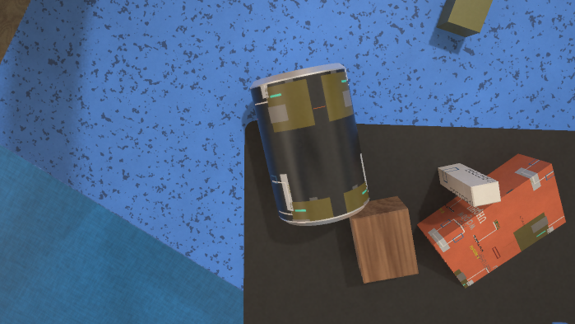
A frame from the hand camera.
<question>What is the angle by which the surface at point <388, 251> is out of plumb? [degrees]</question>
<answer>90</answer>
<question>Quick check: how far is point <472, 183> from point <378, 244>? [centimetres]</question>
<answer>9</answer>
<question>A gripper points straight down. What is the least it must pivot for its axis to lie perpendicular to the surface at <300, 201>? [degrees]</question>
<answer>24</answer>
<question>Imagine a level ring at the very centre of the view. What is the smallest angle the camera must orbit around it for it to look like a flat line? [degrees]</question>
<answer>79</answer>
